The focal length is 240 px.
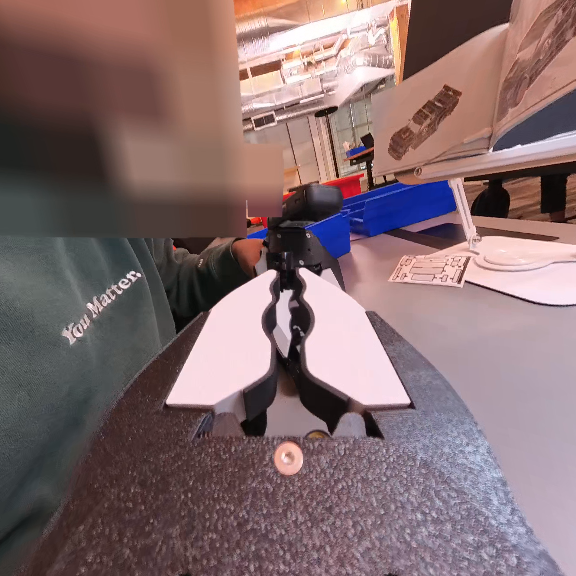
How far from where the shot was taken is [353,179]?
0.892 metres

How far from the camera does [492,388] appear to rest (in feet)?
0.642

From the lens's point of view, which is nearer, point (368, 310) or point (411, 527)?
point (411, 527)

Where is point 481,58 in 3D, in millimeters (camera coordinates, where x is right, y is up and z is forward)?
(223, 264, 278)

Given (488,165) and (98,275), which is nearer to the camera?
(98,275)

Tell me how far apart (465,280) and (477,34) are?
292mm

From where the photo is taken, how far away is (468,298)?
1.026ft

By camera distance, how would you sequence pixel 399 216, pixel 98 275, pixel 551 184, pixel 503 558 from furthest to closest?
pixel 551 184
pixel 399 216
pixel 98 275
pixel 503 558

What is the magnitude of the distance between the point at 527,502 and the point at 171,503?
19.3cm

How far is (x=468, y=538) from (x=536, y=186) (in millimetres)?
3879

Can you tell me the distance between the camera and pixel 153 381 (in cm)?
6.9

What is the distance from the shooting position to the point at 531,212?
7.112ft

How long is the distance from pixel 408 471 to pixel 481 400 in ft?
0.648

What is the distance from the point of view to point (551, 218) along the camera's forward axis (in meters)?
1.851

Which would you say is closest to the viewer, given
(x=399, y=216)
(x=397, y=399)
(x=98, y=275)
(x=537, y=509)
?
(x=397, y=399)

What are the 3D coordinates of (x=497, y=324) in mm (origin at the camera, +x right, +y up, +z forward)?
(224, -38, 258)

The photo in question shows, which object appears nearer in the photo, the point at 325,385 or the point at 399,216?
the point at 325,385

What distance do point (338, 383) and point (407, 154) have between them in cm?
42.8

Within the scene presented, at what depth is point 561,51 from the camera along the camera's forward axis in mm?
169

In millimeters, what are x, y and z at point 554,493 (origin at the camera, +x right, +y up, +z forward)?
(146, -112, 133)

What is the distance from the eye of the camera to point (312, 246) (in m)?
0.303

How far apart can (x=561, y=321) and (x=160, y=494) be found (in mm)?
351

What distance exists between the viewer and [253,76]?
4.763 metres
